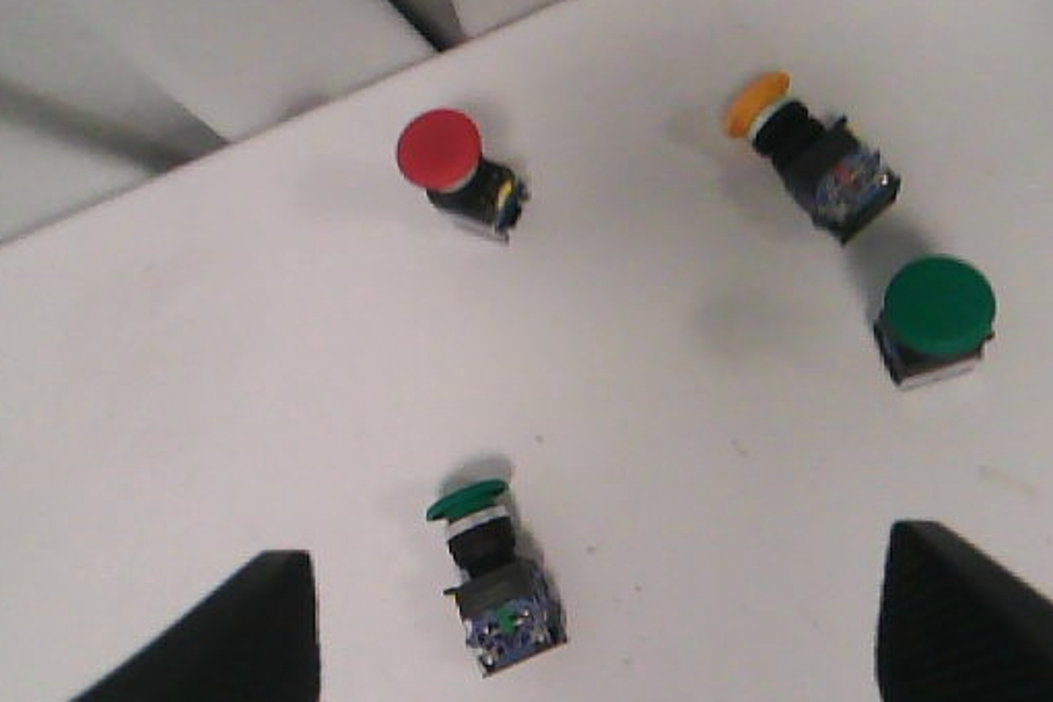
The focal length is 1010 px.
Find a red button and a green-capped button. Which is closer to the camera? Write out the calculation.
Red button: at (437, 153), depth: about 43.4 cm
Green-capped button: at (938, 313), depth: about 36.8 cm
Depths: 36.8 < 43.4
Answer: green-capped button
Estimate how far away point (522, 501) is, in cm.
46.2
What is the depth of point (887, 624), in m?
0.11
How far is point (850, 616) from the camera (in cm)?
41.7
